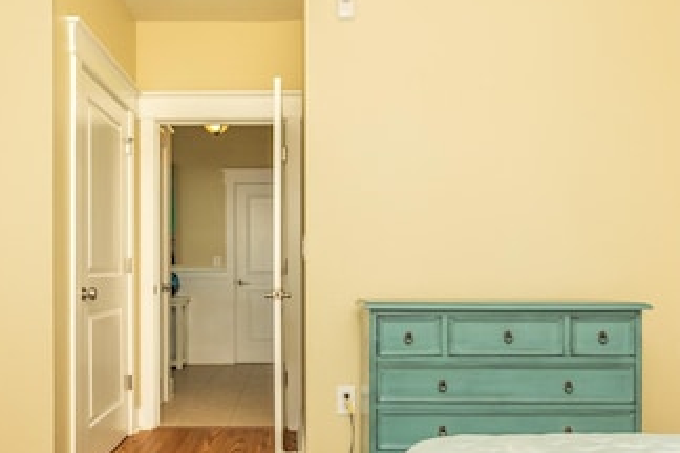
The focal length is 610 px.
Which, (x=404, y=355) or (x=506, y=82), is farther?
(x=506, y=82)

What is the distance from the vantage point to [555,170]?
261 cm

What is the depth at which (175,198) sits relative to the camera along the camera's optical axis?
6407 mm

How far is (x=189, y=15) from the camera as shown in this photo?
379cm

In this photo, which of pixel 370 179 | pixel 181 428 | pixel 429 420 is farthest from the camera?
pixel 181 428

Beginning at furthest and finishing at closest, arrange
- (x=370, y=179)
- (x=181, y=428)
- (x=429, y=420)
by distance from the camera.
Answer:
(x=181, y=428) → (x=370, y=179) → (x=429, y=420)

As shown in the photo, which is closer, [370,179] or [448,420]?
[448,420]

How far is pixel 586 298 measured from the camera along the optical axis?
2568 millimetres

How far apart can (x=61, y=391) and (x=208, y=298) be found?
3.90 m

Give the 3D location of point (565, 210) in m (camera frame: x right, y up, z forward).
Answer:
(0.92, 0.06, 2.61)

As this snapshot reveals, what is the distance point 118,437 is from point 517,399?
7.51 feet

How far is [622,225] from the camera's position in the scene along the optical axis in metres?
2.61

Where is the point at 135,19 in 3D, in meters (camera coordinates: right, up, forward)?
(-1.29, 1.28, 3.81)

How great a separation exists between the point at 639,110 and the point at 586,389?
119cm

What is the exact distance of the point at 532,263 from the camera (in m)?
2.57

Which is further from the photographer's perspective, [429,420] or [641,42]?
[641,42]

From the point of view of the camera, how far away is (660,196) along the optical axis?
2.62 m

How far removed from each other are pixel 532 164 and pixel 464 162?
277 mm

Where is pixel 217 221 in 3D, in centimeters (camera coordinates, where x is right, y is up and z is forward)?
(-135, 4, 652)

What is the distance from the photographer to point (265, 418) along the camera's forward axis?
13.3 feet

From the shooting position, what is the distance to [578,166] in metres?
2.62

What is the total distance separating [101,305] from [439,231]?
1778 millimetres

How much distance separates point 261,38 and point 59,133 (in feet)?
5.59
